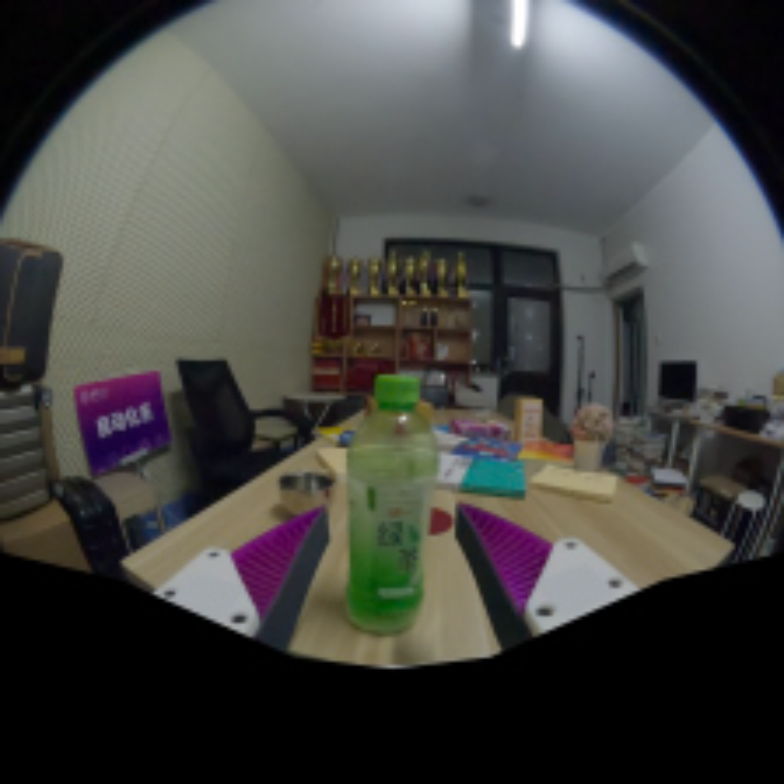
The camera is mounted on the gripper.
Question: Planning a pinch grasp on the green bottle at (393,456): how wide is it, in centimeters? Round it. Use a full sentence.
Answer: The green bottle at (393,456) is roughly 5 cm across.

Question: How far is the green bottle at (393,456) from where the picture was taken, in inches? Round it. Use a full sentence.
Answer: From the lens, the green bottle at (393,456) is about 7 in away.

